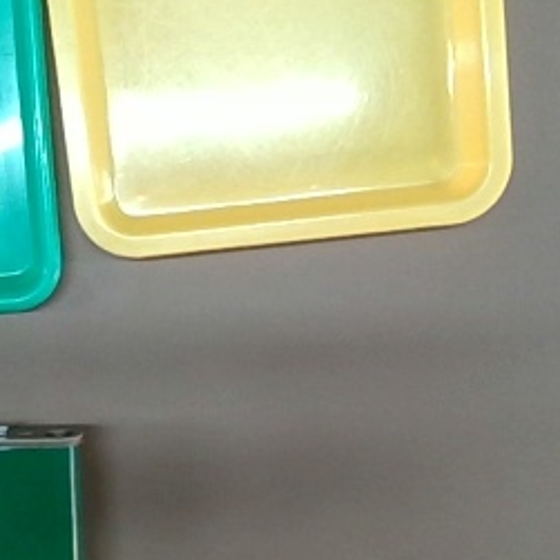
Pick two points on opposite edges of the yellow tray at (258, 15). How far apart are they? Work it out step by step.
Physical span: about 26.5 cm
Edge pixels: (51, 27), (501, 2)
Apparent span = sqrt((501 - 51)^2 + (27 - 2)^2) = 451 px
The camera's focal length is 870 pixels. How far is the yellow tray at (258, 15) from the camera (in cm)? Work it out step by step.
Distance from the camera = focal length * physical span / apparent span = 870 * 26.5 / 451 = 51.1 cm
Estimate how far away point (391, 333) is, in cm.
55.5
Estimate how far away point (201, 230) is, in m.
0.529
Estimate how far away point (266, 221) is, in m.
0.531
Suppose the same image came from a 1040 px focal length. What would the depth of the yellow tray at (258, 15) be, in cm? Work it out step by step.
Distance from the camera = focal length * physical span / apparent span = 1040 * 26.5 / 451 = 61.1 cm
